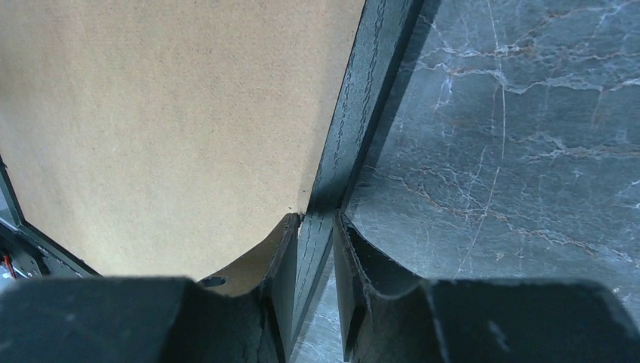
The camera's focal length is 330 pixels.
What's the distance to the spot at (353,116) from the camera position, in centimeters?
approx. 13.1 centimeters
Need depth of the spot at (95,131) from the camera. I need it in centimeters.
approx. 21.3 centimeters
How far apart are the spot at (353,116) and the spot at (137,88) in real space, point to point, in centimeters?
approx. 12.4 centimeters
Tell me: the spot at (137,88) or the spot at (386,342), which is nearer the camera?
the spot at (386,342)
The spot at (163,53) vs the spot at (467,171): how much deeper into the scene is the first, in centimeters?
approx. 2.9 centimeters
